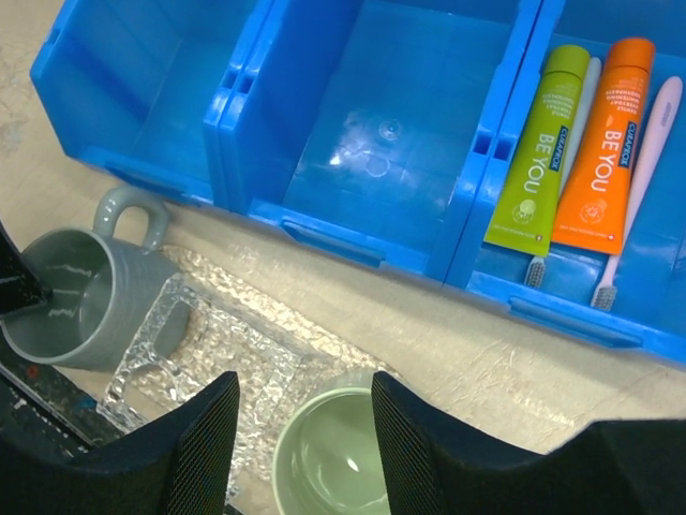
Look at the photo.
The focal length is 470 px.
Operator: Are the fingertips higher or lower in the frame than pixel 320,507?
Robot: In the frame, the fingertips appear higher than pixel 320,507.
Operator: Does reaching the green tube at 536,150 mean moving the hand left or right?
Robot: Compared with the jaws, the green tube at 536,150 is off to the right.
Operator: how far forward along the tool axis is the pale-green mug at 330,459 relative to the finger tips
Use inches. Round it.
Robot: Ignoring sideways offset, the pale-green mug at 330,459 is ahead of the fingertips along the gripper's pointing direction by 2 inches.
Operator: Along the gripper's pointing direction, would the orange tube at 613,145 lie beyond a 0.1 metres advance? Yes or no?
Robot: Yes.
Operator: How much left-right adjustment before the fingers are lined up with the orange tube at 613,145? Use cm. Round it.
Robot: Relative to the jaws, the side-to-side position of the orange tube at 613,145 is 21 centimetres to the right.
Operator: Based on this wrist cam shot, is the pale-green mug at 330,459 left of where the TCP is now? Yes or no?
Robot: No.
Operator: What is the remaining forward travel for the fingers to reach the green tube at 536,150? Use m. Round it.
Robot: Counting only the direction the gripper points, the green tube at 536,150 is ahead of the jaw tips by 0.20 metres.
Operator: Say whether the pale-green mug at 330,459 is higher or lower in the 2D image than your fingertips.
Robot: In the 2D image, the pale-green mug at 330,459 appears lower than the fingertips.
